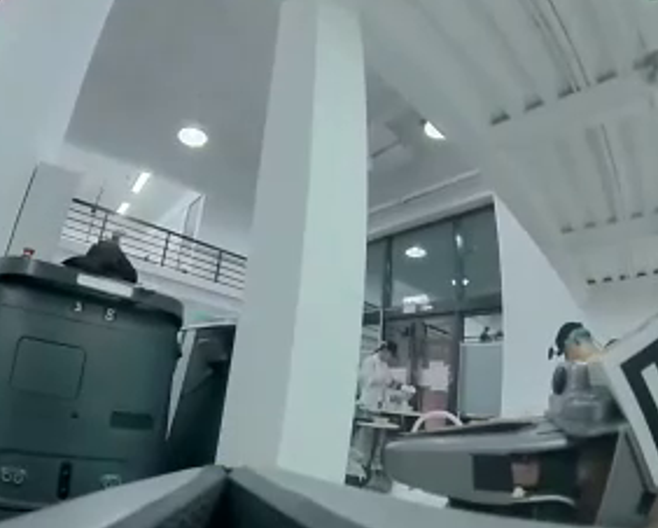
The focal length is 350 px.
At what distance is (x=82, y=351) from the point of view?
62.8 centimetres

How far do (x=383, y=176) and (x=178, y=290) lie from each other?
4432 mm

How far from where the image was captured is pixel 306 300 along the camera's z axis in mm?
727

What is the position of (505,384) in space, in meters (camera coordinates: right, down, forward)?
(2.735, 1.736, 5.173)

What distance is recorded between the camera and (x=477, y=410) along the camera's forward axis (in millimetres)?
5471

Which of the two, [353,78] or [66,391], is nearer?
[66,391]

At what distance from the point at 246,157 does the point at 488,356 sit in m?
5.347

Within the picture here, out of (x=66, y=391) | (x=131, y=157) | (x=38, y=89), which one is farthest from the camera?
(x=131, y=157)

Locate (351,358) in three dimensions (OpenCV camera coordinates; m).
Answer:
(0.054, 0.211, 0.788)

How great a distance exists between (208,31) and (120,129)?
2.436m

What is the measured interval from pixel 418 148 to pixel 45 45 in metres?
5.839

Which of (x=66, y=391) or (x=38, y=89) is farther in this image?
(x=38, y=89)

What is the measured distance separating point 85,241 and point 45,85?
4.743 metres

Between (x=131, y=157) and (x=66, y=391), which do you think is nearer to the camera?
(x=66, y=391)

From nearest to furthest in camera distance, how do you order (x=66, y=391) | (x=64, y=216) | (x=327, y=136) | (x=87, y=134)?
(x=66, y=391) → (x=327, y=136) → (x=64, y=216) → (x=87, y=134)

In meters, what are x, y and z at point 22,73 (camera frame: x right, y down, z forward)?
(-0.888, -0.632, 0.750)

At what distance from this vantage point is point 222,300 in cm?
675.9

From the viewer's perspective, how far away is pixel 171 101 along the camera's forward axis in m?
4.841

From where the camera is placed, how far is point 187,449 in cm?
103.9

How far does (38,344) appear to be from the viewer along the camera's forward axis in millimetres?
561

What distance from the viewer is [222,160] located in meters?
6.199

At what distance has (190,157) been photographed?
604.6 cm

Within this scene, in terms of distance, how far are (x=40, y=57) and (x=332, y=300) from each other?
1.293 metres
